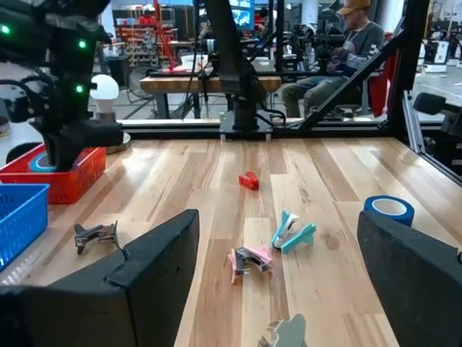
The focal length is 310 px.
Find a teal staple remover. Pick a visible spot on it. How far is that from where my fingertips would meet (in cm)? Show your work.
Where the fingertips would meet: pixel (281, 231), depth: about 11.0 cm
Teal staple remover: pixel (285, 240), depth: about 38.2 cm
Forward = object depth - fingertip depth = 38.2 - 11.0 = 27.2 cm
Right of the fingertips: about 3.0 cm
Down from the fingertips: about 5.8 cm
Distance = sqrt(forward^2 + right^2 + down^2) = sqrt(27.2^2 + 3.0^2 + 5.8^2) = 28.0 cm
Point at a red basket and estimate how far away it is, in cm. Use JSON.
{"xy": [71, 183], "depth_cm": 46.0}
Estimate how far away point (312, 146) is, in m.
0.700
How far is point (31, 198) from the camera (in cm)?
41.0
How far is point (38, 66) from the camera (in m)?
0.401
